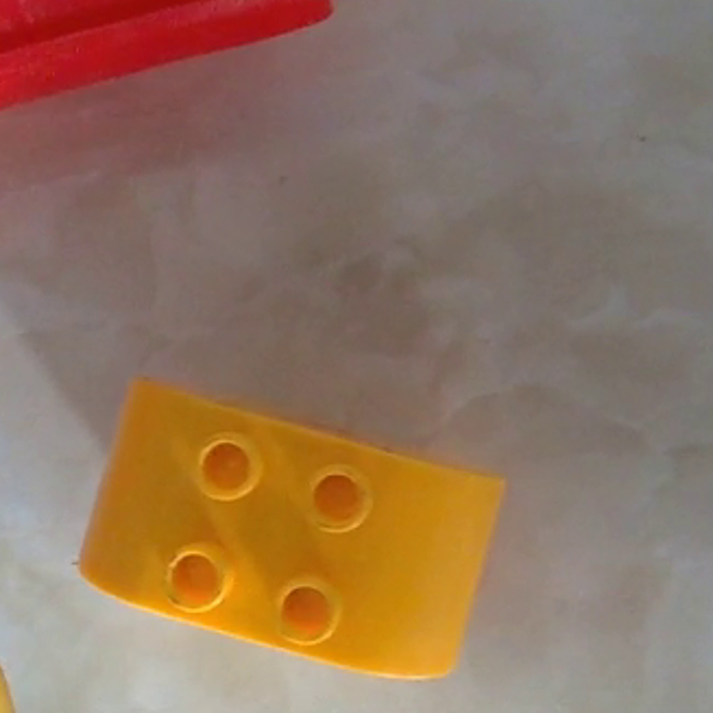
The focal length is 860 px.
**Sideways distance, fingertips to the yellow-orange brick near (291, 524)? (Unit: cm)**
Just about 2.0 cm to the left.

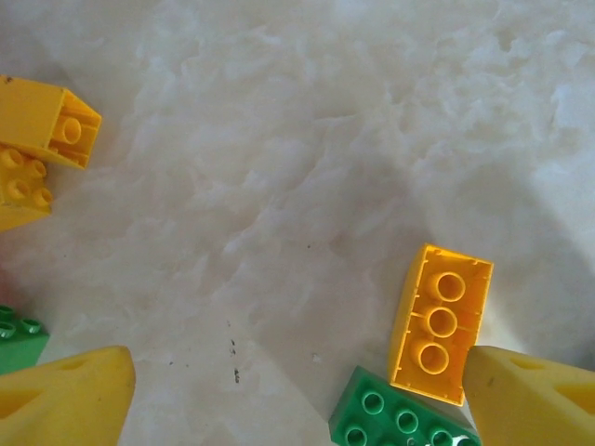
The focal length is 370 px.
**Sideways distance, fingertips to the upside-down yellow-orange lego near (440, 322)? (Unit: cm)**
Just about 6.4 cm to the right.

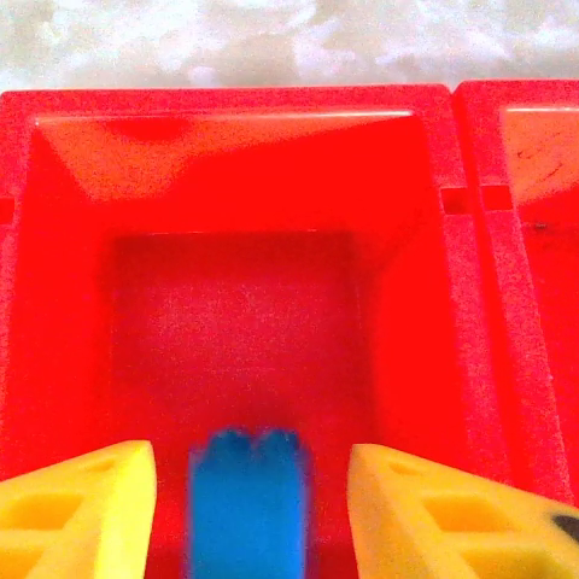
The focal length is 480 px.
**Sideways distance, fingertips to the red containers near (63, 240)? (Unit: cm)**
Just about 5.7 cm to the left.

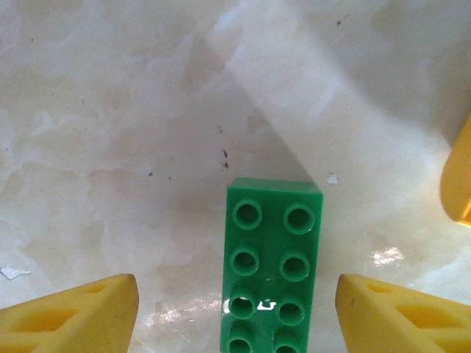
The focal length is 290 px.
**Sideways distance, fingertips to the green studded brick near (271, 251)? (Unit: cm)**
Just about 1.1 cm to the right.

